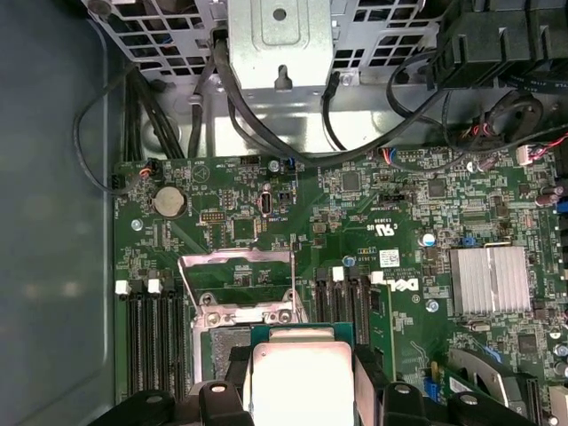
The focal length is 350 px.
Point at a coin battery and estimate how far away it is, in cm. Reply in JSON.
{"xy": [168, 199], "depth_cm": 23.4}
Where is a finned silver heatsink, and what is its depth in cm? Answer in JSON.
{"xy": [487, 280], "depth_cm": 22.4}
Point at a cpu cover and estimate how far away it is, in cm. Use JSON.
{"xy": [219, 258], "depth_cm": 23.4}
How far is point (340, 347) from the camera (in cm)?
14.7
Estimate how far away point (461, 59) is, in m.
0.17
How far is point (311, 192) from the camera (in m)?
0.24
